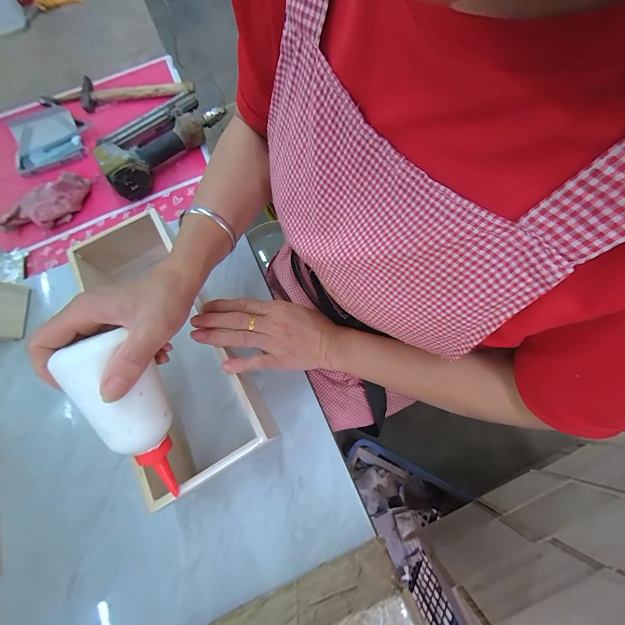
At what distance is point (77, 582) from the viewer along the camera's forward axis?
1.026 feet

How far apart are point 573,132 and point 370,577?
33.6 centimetres

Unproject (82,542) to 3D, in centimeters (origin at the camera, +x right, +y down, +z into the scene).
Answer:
(-26.8, 26.7, 32.7)

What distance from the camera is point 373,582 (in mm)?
237

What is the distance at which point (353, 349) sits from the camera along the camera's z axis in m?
0.33

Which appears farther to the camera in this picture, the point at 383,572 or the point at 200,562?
the point at 200,562

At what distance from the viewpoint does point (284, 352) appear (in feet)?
1.06

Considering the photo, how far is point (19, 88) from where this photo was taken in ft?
2.51

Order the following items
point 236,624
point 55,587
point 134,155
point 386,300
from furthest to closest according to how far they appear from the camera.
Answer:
point 134,155
point 55,587
point 236,624
point 386,300

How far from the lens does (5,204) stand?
592 millimetres

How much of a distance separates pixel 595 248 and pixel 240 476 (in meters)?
0.38

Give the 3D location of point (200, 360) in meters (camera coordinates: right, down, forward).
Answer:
(-0.154, 0.067, 0.387)

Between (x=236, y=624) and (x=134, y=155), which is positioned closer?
(x=236, y=624)

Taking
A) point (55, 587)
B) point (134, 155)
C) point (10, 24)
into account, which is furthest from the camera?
point (10, 24)

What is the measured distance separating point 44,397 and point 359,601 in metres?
0.46

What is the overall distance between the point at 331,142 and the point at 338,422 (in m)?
0.38

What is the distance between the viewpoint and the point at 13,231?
52.9 cm

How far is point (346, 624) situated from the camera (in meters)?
0.21

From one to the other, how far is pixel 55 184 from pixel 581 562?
0.91 metres

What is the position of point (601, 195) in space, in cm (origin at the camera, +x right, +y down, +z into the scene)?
(11.9, -4.9, 11.6)

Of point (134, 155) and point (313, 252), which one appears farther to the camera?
point (134, 155)

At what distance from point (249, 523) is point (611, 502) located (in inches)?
17.80

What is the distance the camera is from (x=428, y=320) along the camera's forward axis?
20.1cm
